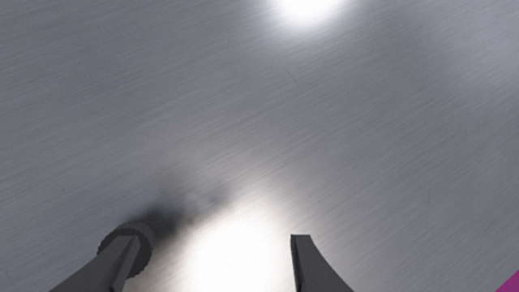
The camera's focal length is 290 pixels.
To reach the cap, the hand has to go left.
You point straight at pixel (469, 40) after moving 22.2 cm right and 5.0 cm up.
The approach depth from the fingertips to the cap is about 2.7 cm.
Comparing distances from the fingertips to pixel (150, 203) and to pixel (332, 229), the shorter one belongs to pixel (150, 203).
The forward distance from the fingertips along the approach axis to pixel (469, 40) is 20.0 cm.
